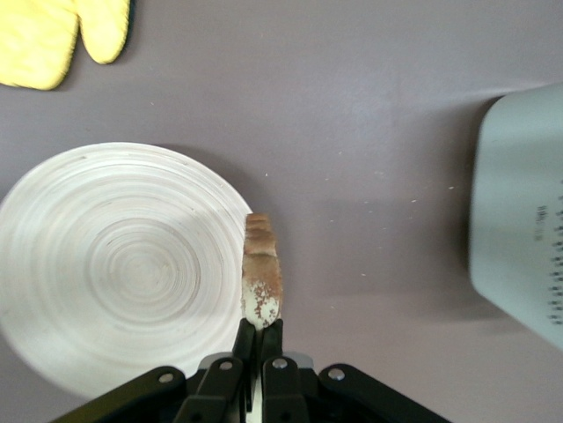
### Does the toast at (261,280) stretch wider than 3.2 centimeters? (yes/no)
No.

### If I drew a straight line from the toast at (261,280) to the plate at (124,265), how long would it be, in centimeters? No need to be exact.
30

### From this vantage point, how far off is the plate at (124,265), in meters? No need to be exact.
0.39

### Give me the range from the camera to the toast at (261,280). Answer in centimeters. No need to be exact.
15

